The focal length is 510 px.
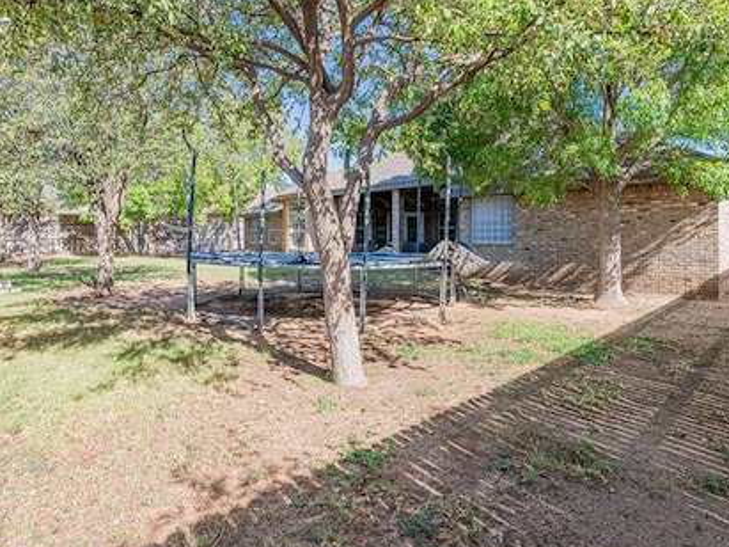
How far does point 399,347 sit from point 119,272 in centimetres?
1386

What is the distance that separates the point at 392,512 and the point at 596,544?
1.11 meters

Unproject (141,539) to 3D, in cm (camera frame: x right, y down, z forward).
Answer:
(-121, 143, 288)

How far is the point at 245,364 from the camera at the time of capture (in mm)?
6308

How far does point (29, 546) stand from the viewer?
283 cm

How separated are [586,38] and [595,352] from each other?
456 cm

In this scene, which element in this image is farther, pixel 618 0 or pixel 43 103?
pixel 43 103

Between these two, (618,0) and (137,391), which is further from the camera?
(137,391)

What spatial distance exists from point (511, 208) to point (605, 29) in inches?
456

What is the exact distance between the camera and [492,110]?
10.1 meters

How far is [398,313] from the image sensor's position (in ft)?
33.4

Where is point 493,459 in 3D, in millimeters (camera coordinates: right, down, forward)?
(943, 1334, 3804)

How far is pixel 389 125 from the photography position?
544cm

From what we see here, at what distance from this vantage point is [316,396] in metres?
5.13

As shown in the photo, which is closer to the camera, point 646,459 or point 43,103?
point 646,459

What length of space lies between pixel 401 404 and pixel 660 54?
4.68 meters

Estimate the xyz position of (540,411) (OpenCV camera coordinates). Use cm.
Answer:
(162, 125, 478)

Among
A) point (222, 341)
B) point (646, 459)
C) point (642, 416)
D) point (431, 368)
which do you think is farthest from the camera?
point (222, 341)

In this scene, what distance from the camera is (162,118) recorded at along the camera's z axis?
10.7 m

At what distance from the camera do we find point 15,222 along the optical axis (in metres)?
23.8

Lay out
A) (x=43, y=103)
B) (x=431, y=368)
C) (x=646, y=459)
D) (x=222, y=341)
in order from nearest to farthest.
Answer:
1. (x=646, y=459)
2. (x=431, y=368)
3. (x=222, y=341)
4. (x=43, y=103)

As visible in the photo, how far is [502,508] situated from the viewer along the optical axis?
124 inches

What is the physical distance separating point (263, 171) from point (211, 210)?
23.7m
